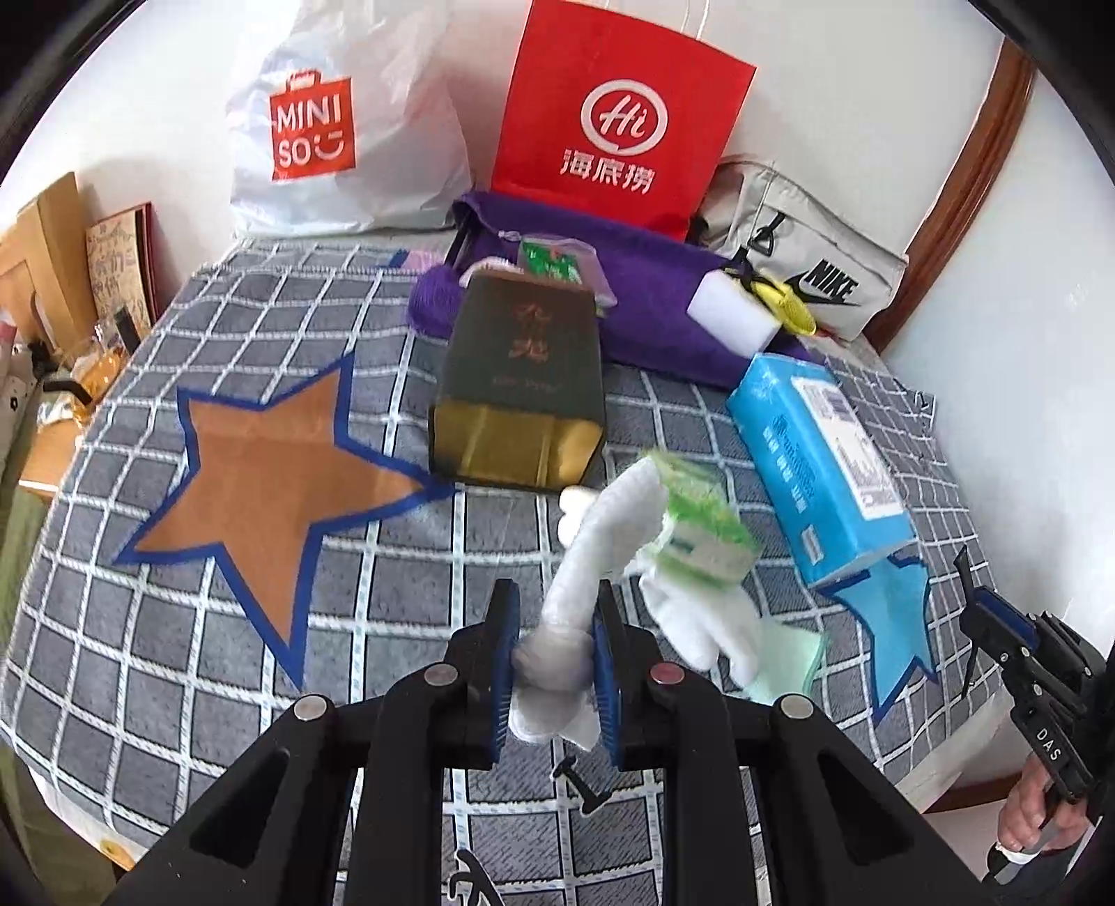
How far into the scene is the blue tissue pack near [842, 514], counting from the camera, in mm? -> Depth: 207 millimetres.
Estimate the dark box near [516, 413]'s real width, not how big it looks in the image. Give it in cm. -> Around 7.4 centimetres across.
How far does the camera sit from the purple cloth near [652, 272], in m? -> It's about 0.404 metres away.
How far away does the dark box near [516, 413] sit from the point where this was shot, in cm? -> Roughly 17.9 centimetres.
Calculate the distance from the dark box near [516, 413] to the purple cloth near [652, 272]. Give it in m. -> It comes to 0.321 metres.
